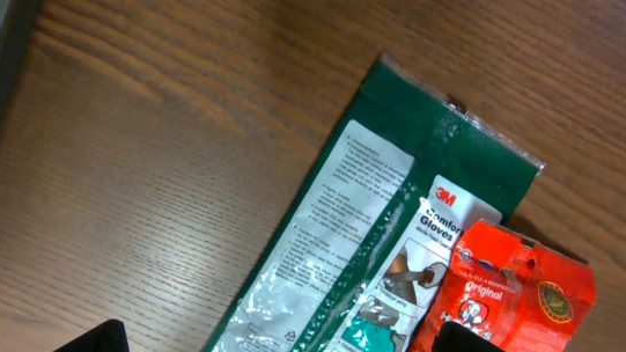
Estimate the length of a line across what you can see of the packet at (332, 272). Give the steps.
Actual size ≈ 11.9 cm
Endpoints: (274, 234), (414, 325)
Size in the image = sqrt((414 - 274)^2 + (325 - 234)^2) = 167 px
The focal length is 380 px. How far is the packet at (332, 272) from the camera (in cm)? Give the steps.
Distance = focal length * actual size / size in the image = 380 * 11.9 / 167 = 27.1 cm
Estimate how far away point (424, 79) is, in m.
0.248
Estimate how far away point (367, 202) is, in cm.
25.1
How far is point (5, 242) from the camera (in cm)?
26.2
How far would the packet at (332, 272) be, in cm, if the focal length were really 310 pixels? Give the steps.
Distance = focal length * actual size / size in the image = 310 * 11.9 / 167 = 22.1 cm
